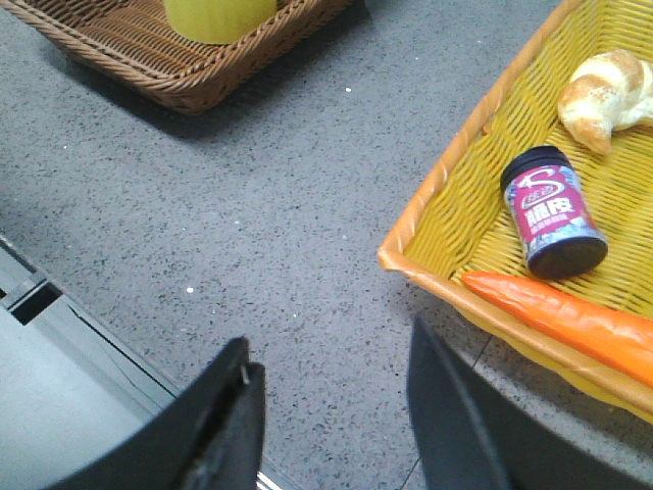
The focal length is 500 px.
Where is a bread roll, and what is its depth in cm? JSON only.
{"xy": [608, 94], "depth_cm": 38.3}
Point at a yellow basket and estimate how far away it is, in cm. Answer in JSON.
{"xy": [439, 219], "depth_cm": 31.0}
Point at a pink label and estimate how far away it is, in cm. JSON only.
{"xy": [552, 213], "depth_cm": 31.1}
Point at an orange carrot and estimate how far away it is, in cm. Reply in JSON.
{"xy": [560, 320], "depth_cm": 28.7}
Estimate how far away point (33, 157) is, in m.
0.410
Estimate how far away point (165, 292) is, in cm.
33.6
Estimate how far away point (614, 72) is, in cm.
38.8
